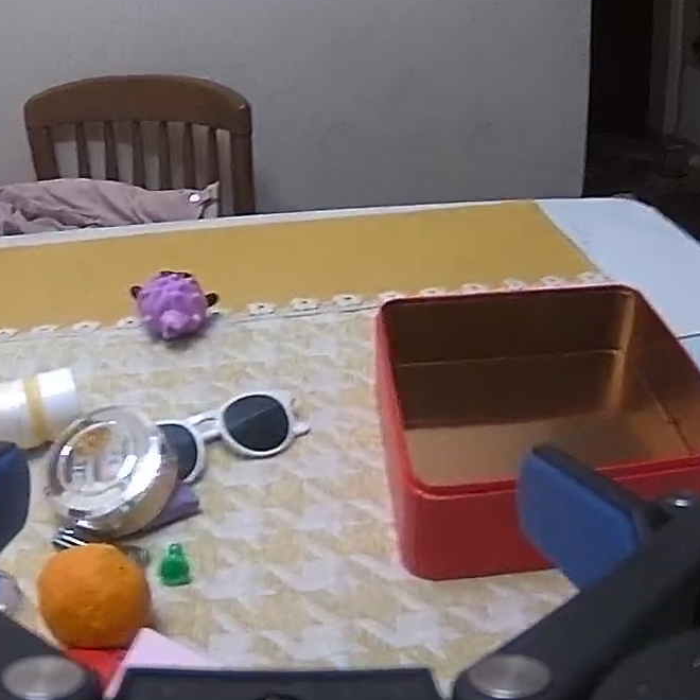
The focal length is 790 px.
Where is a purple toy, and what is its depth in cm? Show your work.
Location: (173, 310)
Endpoints: (156, 272), (193, 337)
Apparent size = √((193 − 156)² + (337 − 272)²) = 75 px
Physical size ≈ 5.5 cm
Depth = focal length × physical size ÷ apparent size = 790 × 5.5 ÷ 75 = 57.9 cm
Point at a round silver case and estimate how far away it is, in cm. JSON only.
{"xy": [107, 469], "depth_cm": 41.7}
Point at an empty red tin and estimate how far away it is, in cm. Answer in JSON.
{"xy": [553, 424], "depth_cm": 46.8}
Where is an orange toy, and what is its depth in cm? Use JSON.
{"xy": [93, 594], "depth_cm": 32.2}
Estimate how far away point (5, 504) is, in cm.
11.6
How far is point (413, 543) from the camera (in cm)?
36.4
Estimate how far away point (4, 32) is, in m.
1.321
